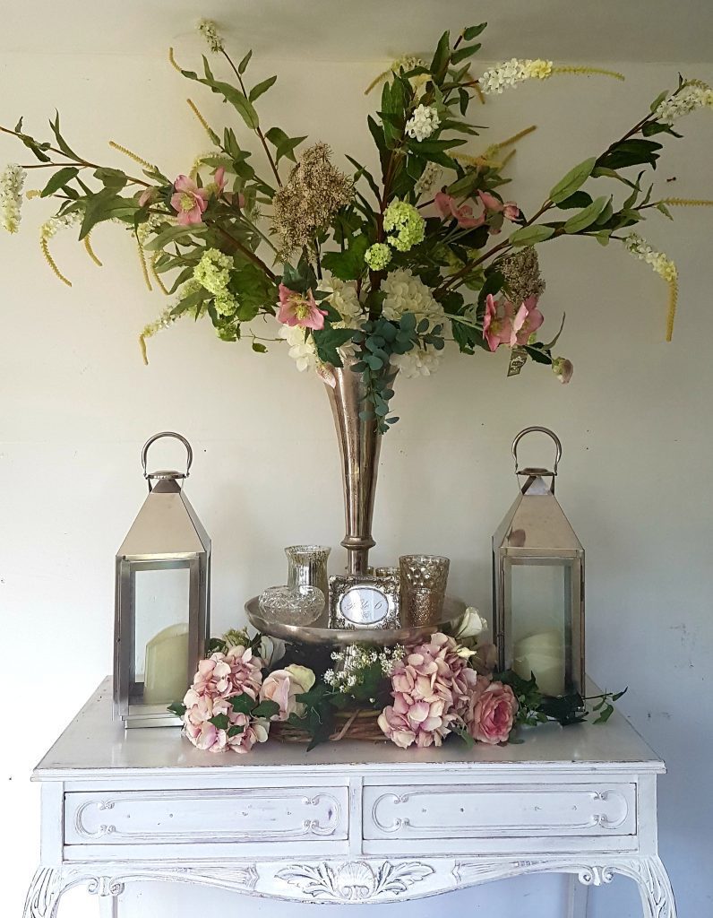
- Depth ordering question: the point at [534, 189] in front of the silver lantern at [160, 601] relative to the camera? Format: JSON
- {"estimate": false}
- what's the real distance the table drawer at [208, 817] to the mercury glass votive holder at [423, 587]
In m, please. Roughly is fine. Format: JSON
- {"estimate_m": 0.5}
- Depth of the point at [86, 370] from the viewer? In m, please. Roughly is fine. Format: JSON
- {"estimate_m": 2.1}
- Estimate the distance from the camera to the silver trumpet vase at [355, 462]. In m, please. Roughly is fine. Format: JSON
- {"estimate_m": 1.9}
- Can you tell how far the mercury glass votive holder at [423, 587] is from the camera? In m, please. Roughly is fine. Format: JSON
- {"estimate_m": 1.8}
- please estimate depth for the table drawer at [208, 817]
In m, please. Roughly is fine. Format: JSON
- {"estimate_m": 1.7}
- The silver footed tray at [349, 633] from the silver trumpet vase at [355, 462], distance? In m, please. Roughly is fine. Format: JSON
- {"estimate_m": 0.3}
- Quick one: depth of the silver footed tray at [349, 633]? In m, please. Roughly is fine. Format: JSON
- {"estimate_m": 1.8}
